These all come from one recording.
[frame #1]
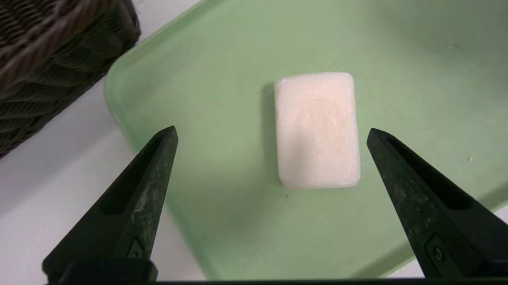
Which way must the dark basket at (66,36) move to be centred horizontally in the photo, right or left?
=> right
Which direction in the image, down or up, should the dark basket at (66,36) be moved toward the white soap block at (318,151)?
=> down
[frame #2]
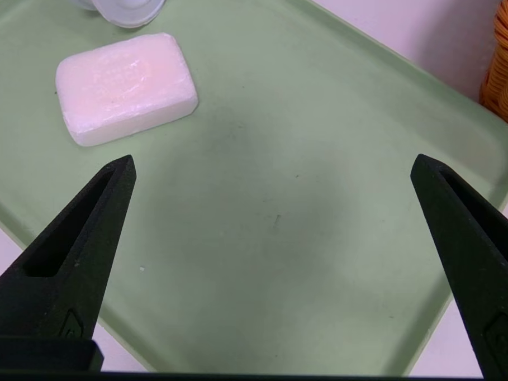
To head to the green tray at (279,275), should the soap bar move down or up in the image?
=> down
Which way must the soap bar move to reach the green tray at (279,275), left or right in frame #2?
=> right
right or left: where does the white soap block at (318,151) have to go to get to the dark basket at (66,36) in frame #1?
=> left
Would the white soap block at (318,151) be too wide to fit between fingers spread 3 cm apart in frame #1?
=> yes
